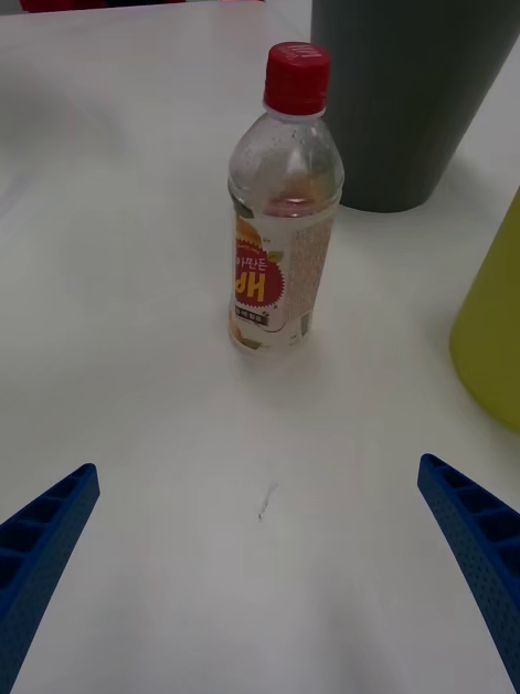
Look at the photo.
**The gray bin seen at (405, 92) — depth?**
Around 36.1 cm.

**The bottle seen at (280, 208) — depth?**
Around 23.8 cm.

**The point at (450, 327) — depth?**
Around 38.2 cm.

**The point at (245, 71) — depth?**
Around 65.7 cm.

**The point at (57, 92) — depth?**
Around 57.4 cm.

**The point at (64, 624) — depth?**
Around 22.6 cm.

